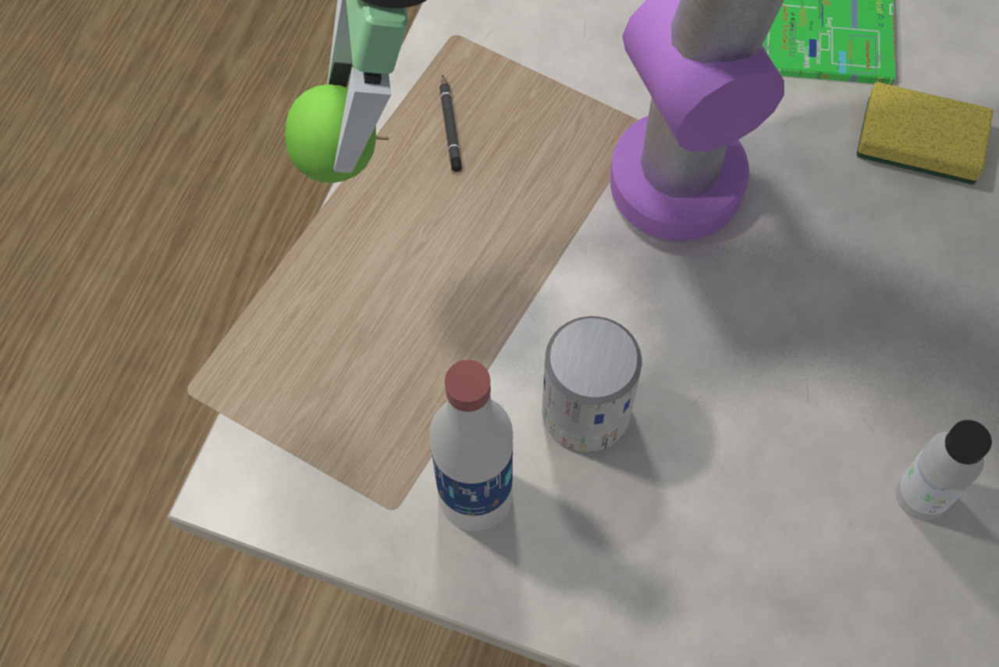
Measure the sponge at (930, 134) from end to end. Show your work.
Actual span ≈ 11.1 cm
Edges: (864, 119), (986, 147)
Span in pixels = sqrt((986 - 864)^2 + (147 - 119)^2) = 125 px
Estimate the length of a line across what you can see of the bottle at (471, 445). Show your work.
Actual span ≈ 5.7 cm
Edges: (431, 445), (512, 445)
Span in pixels = 512 - 431 = 81 px
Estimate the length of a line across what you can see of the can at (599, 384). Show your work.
Actual span ≈ 7.1 cm
Edges: (543, 381), (636, 387)
Span in pixels = sqrt((636 - 543)^2 + (387 - 381)^2) = 93 px
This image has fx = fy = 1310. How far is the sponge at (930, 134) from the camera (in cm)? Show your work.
Distance from the camera = focal length * actual span / span in pixels = 1310 * 11.1 / 125 = 116.3 cm
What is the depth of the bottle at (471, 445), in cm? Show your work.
Distance from the camera = focal length * actual span / span in pixels = 1310 * 5.7 / 81 = 92.2 cm
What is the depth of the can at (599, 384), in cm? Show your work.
Distance from the camera = focal length * actual span / span in pixels = 1310 * 7.1 / 93 = 100.0 cm
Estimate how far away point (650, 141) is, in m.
1.106
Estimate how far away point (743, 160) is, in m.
1.161
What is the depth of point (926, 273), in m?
1.151
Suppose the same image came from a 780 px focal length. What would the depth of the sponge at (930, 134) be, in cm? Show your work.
Distance from the camera = focal length * actual span / span in pixels = 780 * 11.1 / 125 = 69.3 cm
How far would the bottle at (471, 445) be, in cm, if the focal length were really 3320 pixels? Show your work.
Distance from the camera = focal length * actual span / span in pixels = 3320 * 5.7 / 81 = 233.6 cm
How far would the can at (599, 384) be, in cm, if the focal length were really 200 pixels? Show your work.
Distance from the camera = focal length * actual span / span in pixels = 200 * 7.1 / 93 = 15.3 cm
